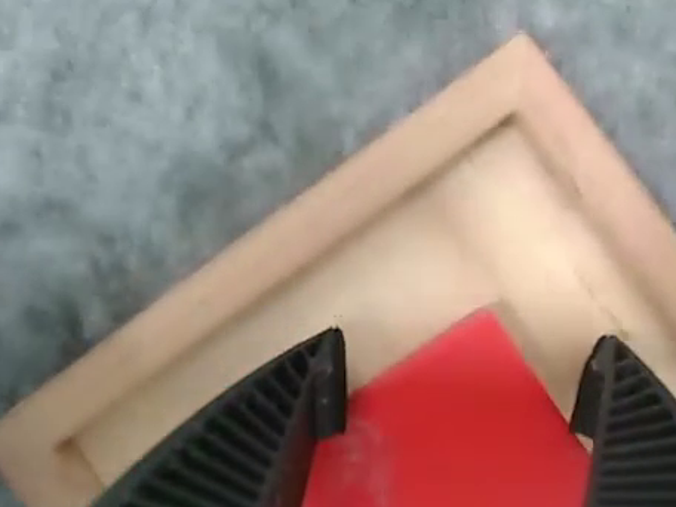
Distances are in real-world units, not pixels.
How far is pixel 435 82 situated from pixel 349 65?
16 millimetres

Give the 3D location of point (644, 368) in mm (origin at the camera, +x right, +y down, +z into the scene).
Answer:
(49, 19, 107)

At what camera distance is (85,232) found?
0.133m

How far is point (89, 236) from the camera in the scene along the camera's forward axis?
132mm

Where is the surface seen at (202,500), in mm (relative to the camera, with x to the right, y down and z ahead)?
(-17, 31, 87)

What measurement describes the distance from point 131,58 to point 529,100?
0.248 ft

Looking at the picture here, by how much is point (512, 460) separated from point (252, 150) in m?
0.076

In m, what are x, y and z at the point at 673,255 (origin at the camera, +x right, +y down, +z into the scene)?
(0.061, 0.000, 0.121)

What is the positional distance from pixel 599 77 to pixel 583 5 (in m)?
0.014

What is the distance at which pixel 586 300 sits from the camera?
12.4cm

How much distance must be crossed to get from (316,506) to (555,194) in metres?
0.074

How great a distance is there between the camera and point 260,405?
105 mm

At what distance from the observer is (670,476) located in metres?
0.087

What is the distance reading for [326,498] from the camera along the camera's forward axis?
5.13 inches

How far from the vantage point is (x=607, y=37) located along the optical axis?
0.122m

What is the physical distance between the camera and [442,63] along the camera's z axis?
125 millimetres

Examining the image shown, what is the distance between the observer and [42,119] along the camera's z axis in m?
0.132

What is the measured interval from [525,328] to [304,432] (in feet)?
0.153
